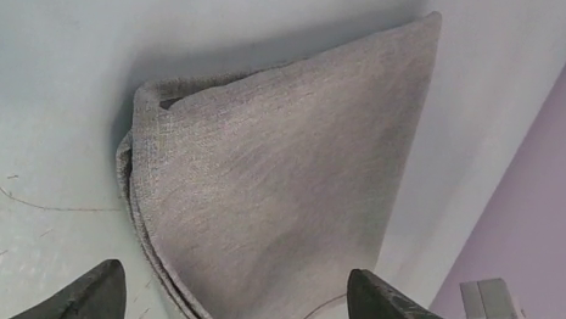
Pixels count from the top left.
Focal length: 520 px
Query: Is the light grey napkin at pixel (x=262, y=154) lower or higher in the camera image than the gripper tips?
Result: The light grey napkin at pixel (x=262, y=154) is higher in the camera image.
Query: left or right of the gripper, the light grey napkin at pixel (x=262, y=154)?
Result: The side of the gripper that the light grey napkin is on is the right.
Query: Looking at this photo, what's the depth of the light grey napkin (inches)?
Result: Measured from the camera, the light grey napkin is 10.1 inches away.
